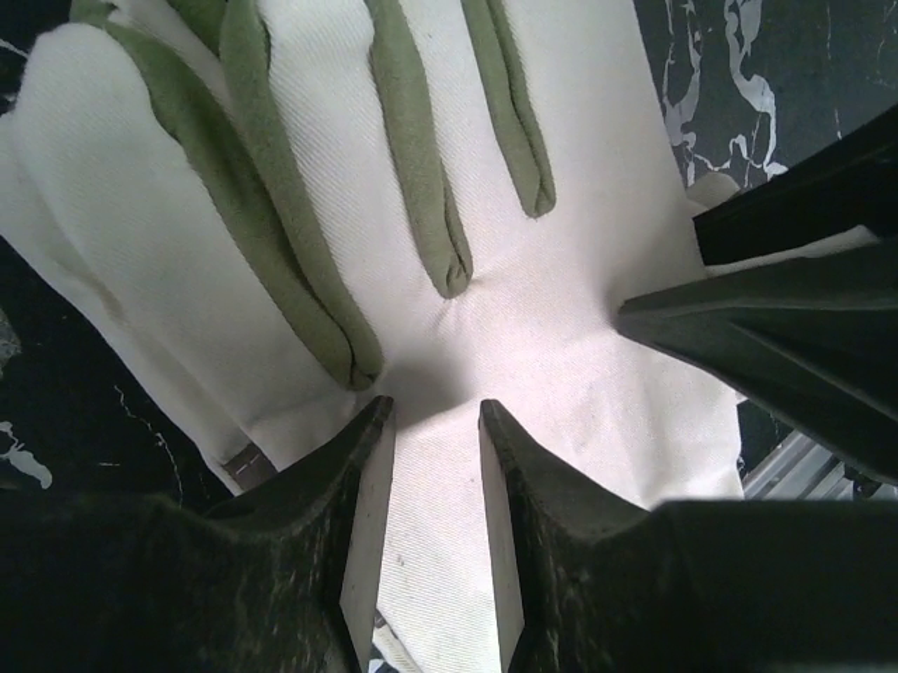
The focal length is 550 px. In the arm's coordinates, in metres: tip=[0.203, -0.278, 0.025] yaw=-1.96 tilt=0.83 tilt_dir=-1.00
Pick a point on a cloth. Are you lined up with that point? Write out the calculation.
Cloth: at (525, 337)
Spot straight below the gripper: (435, 410)
Error right in the picture ≈ 0.026 m
Error up in the picture ≈ 0.018 m
Picture right, in the arm's axes = (cos(yaw), sin(yaw)) = (cos(-1.96), sin(-1.96)) = (-0.379, -0.925)
Picture up, in the arm's axes = (-sin(yaw), cos(yaw)) = (0.925, -0.379)
Move = error right × picture right + error up × picture up = 0.026 × (-0.379, -0.925) + 0.018 × (0.925, -0.379) = (0.007, -0.031) m
Goal = tip + move = (0.203, -0.278) + (0.007, -0.031) = (0.210, -0.309) m
Distance to move = √(0.007² + (-0.031)²) = 0.032 m
Lined up (within 0.02 m)? 0.032 ≥ 0.02, so no
